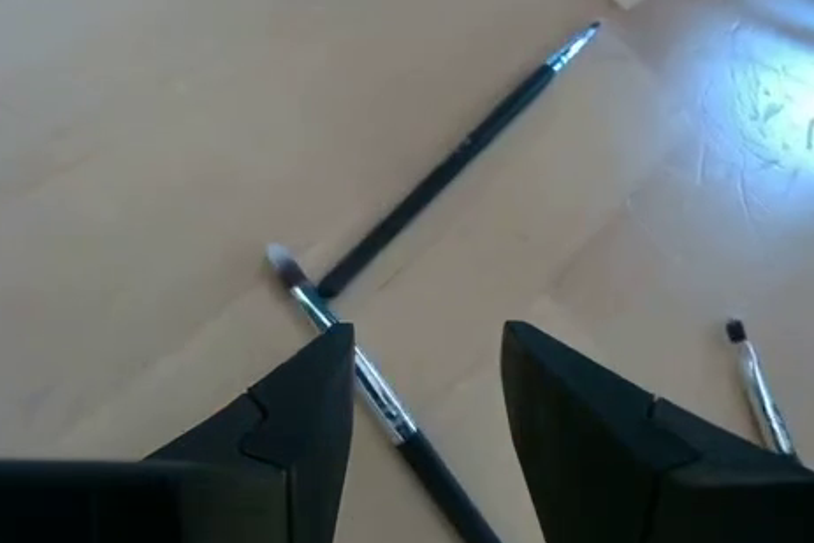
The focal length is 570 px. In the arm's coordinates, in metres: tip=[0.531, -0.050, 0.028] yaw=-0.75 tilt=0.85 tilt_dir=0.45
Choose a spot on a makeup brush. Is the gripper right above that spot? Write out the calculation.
Makeup brush: at (410, 441)
Where the gripper would land: (367, 371)
Offset right in the image ~ 0.009 m
Offset up in the image ~ -0.014 m
Image right, in the arm's axes = (cos(yaw), sin(yaw)) = (cos(-0.75), sin(-0.75)) = (0.732, -0.682)
Image up, in the arm's axes = (-sin(yaw), cos(yaw)) = (0.682, 0.732)
Move = offset right * image right + offset up * image up = 0.009 * (0.732, -0.682) + (-0.014) * (0.682, 0.732) = (-0.003, -0.016) m
Target = tip + move = (0.531, -0.050) + (-0.003, -0.016) = (0.528, -0.066) m
Distance to move = sqrt((-0.003)**2 + (-0.016)**2) = 0.016 m
Lined up (within 0.02 m)? 0.016 < 0.02, so yes
